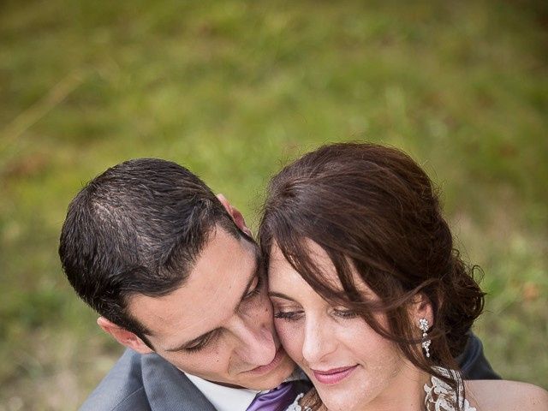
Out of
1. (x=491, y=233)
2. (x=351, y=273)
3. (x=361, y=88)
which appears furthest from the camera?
(x=361, y=88)

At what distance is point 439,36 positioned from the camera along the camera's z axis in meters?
8.34

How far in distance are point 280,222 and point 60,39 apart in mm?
7003

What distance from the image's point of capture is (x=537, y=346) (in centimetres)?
523

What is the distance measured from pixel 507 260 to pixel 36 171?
14.6ft

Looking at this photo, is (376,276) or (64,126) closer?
(376,276)

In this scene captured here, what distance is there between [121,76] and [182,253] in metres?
5.93

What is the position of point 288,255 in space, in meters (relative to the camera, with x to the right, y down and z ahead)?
(0.05, 0.18, 2.79)

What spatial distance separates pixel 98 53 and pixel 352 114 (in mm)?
3201

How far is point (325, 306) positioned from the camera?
9.04 feet

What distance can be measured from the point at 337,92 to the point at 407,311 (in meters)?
5.04

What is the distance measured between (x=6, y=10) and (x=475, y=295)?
8381 mm

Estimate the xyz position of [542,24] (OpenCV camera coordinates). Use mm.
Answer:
(3035, -2048, 8555)

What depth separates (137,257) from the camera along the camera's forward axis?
2.82m

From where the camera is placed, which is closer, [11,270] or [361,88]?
[11,270]

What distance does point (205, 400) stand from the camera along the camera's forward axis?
3146 mm

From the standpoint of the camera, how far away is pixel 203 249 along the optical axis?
2.90 m

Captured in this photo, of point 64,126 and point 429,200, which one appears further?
point 64,126

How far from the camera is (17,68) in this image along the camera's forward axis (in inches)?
341

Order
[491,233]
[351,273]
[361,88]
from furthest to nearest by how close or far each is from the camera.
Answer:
1. [361,88]
2. [491,233]
3. [351,273]

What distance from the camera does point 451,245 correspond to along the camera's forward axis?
124 inches

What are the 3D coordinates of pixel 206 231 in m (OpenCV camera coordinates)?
(-0.26, 0.10, 2.93)

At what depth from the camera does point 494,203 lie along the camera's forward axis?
256 inches
